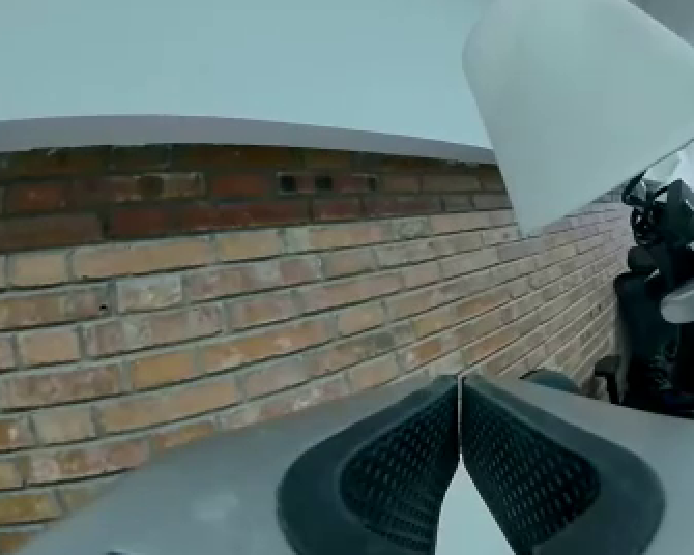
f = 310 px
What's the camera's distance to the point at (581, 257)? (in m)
1.074 meters.
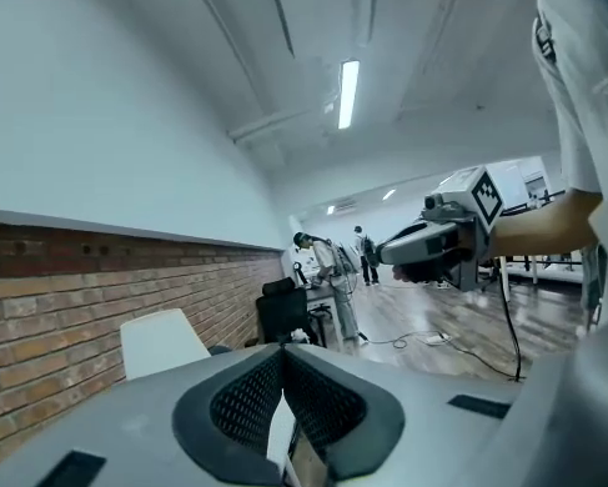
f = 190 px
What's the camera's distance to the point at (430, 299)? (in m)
2.664 meters.
